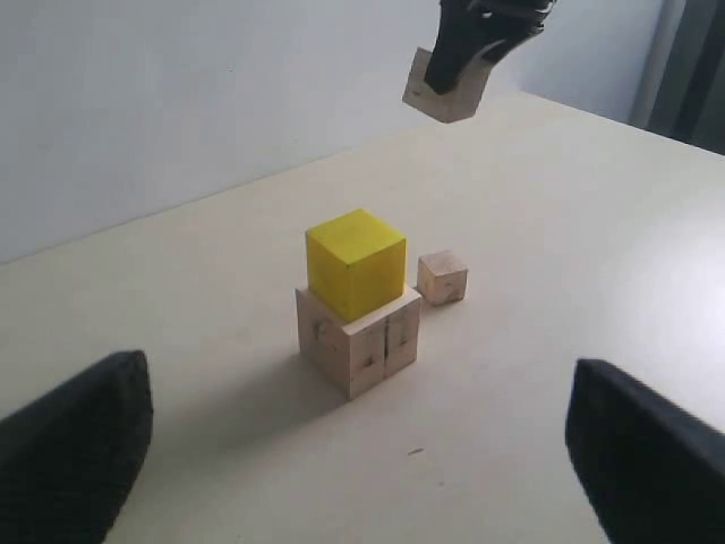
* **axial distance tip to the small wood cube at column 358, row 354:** 0.298 meters
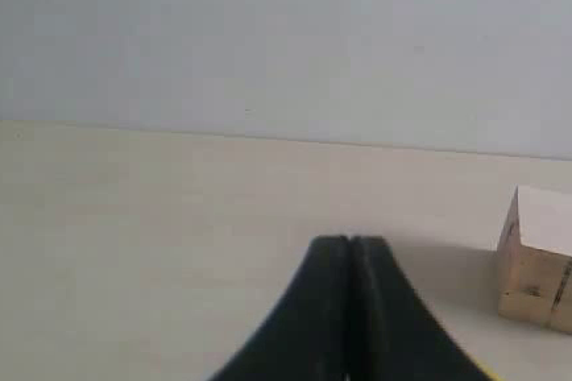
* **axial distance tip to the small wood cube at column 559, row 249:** 0.322 meters
